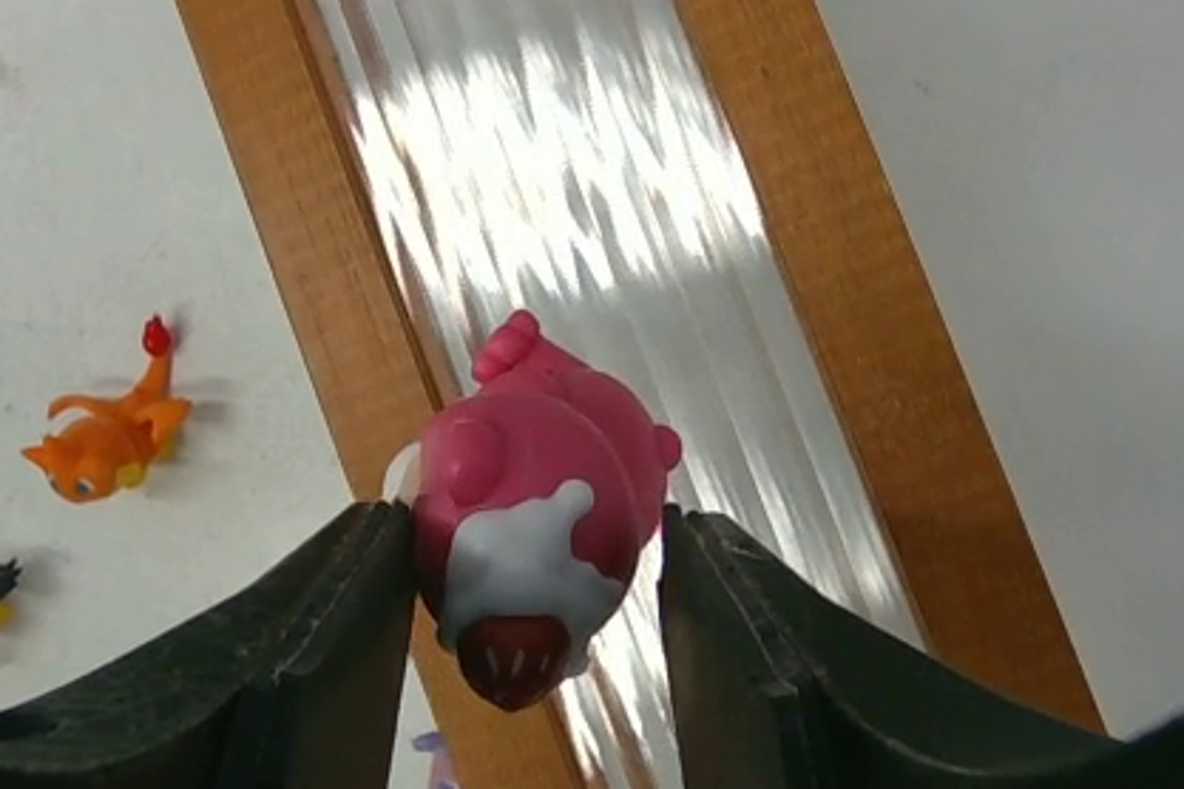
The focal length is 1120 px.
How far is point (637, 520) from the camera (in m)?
0.141
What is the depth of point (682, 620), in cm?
11.9
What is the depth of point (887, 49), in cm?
44.7
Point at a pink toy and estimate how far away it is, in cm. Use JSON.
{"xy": [540, 478], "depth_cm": 13.7}
